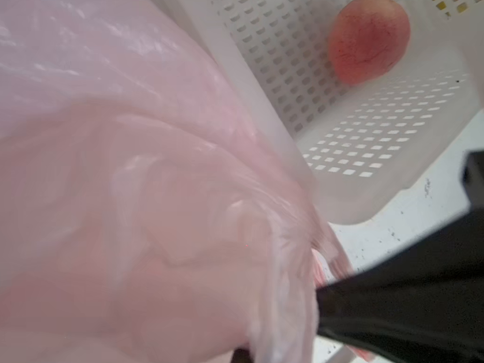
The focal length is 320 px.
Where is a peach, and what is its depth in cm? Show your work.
Pixel: (372, 29)
Opposite edges: (352, 1), (384, 73)
Size in pixels = sqrt((384 - 352)**2 + (73 - 1)**2) = 79 px
Physical size ~ 6.3 cm
Depth = focal length * physical size / size in pixels = 320 * 6.3 / 79 = 25.5 cm
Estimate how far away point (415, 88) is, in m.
0.279
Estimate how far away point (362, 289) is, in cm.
11.5
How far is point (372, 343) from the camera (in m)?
0.122
